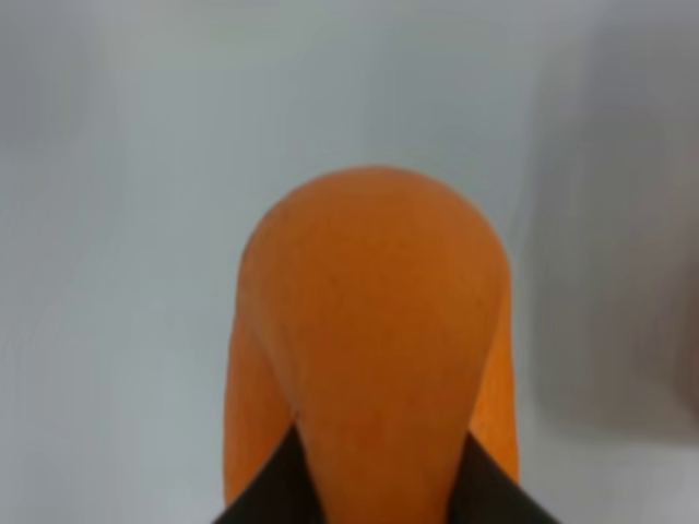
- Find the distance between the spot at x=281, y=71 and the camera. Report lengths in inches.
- Roughly 12.1in from the viewpoint.
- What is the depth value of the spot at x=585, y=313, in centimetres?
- The spot at x=585, y=313 sits about 33.1cm away.
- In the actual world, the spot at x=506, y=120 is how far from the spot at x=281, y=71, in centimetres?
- About 10.7cm apart.
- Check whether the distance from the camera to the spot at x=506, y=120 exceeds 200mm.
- yes
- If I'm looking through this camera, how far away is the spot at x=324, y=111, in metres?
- I'd estimate 0.311m.
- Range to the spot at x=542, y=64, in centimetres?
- About 30.9cm from the camera.
